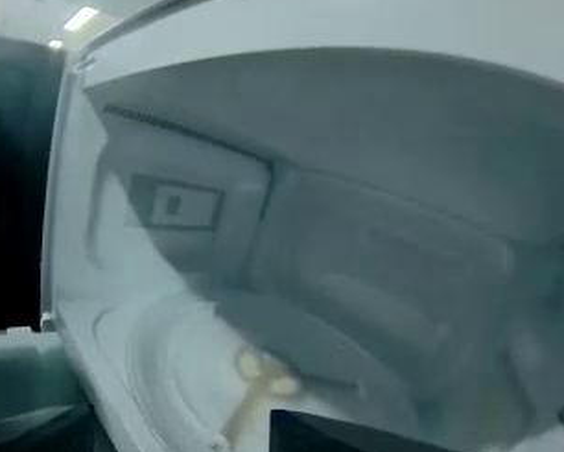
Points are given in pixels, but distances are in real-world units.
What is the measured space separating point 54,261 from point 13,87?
13.6 centimetres

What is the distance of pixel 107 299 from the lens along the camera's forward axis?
222mm

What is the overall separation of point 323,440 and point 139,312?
0.739ft

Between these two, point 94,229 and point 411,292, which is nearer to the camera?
point 94,229

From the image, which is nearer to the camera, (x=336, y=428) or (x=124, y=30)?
(x=336, y=428)

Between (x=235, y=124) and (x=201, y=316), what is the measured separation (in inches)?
7.17

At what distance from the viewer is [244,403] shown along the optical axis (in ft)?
0.562

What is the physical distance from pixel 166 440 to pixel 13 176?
0.703ft

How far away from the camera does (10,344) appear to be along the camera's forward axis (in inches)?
6.20

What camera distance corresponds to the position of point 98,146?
182mm

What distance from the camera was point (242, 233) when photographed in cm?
38.1

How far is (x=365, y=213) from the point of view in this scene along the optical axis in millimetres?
332

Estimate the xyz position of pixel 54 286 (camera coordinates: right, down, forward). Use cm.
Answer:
(-18.3, 4.5, 17.4)

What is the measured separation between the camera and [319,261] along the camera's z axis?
0.363m

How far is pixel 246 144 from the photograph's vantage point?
299 mm

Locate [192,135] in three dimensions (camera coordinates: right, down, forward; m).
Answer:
(-0.080, -0.089, 0.259)

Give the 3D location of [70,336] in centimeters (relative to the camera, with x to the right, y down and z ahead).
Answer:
(-15.5, 8.2, 15.8)

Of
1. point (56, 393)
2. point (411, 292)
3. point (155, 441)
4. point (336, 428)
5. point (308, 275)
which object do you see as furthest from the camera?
point (308, 275)

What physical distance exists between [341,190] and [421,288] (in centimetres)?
13.6

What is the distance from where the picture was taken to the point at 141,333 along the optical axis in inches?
7.89

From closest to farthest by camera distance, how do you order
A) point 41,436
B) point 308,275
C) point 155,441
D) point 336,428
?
point 41,436
point 336,428
point 155,441
point 308,275

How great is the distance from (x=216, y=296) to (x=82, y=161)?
0.218 meters

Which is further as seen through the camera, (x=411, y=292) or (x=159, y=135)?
(x=411, y=292)
